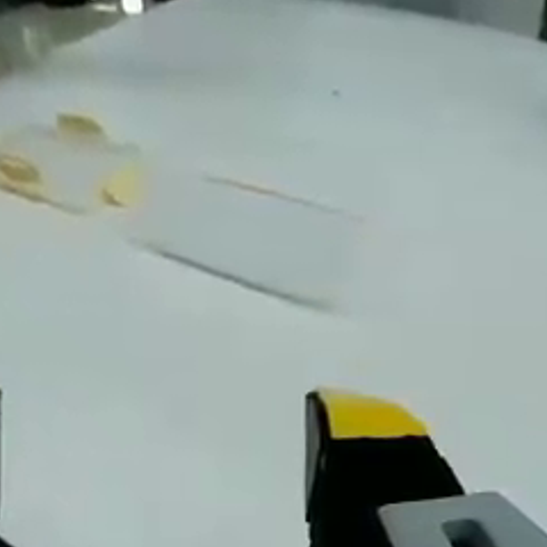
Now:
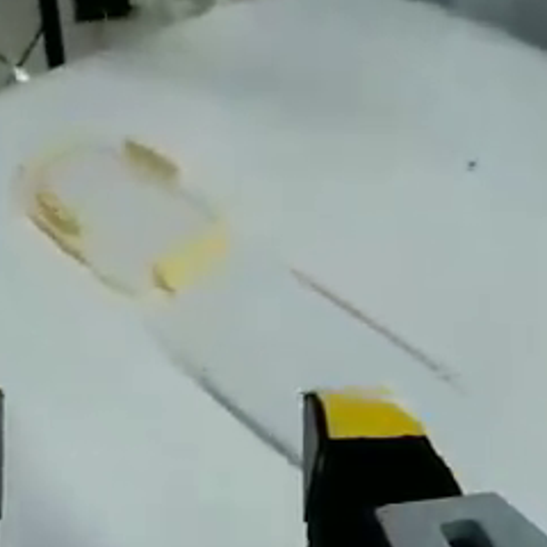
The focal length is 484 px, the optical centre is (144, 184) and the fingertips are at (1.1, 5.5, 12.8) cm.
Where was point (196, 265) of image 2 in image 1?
[138, 184]
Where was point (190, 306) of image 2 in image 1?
[143, 212]
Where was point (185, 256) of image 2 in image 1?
[126, 179]
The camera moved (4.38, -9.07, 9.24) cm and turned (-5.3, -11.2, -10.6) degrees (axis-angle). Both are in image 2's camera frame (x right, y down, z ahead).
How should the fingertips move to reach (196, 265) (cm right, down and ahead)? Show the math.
Match in image 1: (138, 184)
Lens distortion: small
Without the rotation = (138, 184) rotated by (5.3, 11.2, 10.6) degrees = (238, 147)
Shift in y = 147 − 265 = -118 px
Pixels from centre = 147 − 184 = -37 px
Depth = (focal length × move down − pixels from centre × move ahead) ÷ shift = (484 × (-9.07) − (-37) × 9.24) ÷ (-118) = (-4389.88 − (-341.88)) ÷ (-118) = -4048 ÷ (-118) = 34.3 cm
Right of the camera = (x − centre x) × depth ÷ focal length = (196 − 144) × 34.3 ÷ 484 = 3.7 cm
Down from the camera = (y − centre y) × depth ÷ focal length = (265 − 184) × 34.3 ÷ 484 = 5.7 cm
From the fingertips = (right, down, depth) − fingertips = (3.7, 5.7, 34.3) − (1.1, 5.5, 12.8) = (2.6, 0.2, 21.5) cm
Would closing now pinch that exact spot? no
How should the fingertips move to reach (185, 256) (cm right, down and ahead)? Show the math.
Match in image 1: (126, 179)
Lens distortion: small
Without the rotation = (126, 179) rotated by (5.3, 11.2, 10.6) degrees = (226, 139)
Shift in y = 139 − 256 = -117 px
Pixels from centre = 139 − 184 = -45 px
Depth = (focal length × move down − pixels from centre × move ahead) ÷ shift = (484 × (-9.07) − (-45) × 9.24) ÷ (-117) = (-4389.88 − (-415.8)) ÷ (-117) = -3974.08 ÷ (-117) = 34.0 cm
Right of the camera = (x − centre x) × depth ÷ focal length = (185 − 144) × 34.0 ÷ 484 = 2.9 cm
Down from the camera = (y − centre y) × depth ÷ focal length = (256 − 184) × 34.0 ÷ 484 = 5.1 cm
From the fingertips = (right, down, depth) − fingertips = (2.9, 5.1, 34.0) − (1.1, 5.5, 12.8) = (1.8, -0.4, 21.2) cm
Would closing now pinch that exact spot? no
